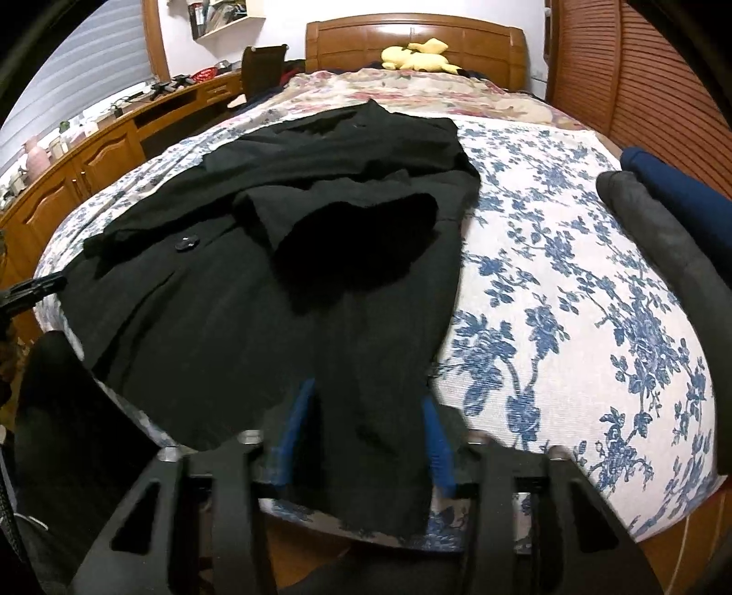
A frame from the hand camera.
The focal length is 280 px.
- the surface at [541, 463] z-depth (m): 0.06
- the surface at [538, 391] depth estimate (m): 0.11
- lens-to-surface at [411, 503] distance (m): 0.09
- the surface at [119, 330] depth (from camera) (m): 0.15
- farther from viewpoint the surface at [413, 528] vs the surface at [216, 469]: surface at [413, 528]
- the surface at [219, 378] depth value (m): 0.13
- distance from the surface at [216, 469] to the surface at [413, 528] (m): 0.08
